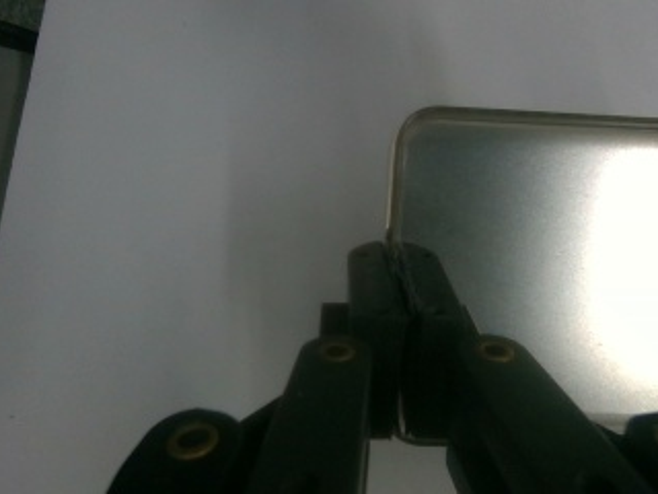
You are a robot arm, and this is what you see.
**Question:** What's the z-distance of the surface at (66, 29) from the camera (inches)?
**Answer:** About 6.4 inches from the camera.

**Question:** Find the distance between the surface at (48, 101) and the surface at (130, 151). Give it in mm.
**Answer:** About 30 millimeters, straight-line.

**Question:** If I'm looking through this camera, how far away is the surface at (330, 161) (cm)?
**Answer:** About 18.5 centimeters.

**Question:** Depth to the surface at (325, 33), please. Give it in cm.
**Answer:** Roughly 20.5 centimeters from the viewpoint.

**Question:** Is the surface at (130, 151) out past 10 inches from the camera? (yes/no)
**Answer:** no

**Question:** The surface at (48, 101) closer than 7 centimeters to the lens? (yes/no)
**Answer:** no

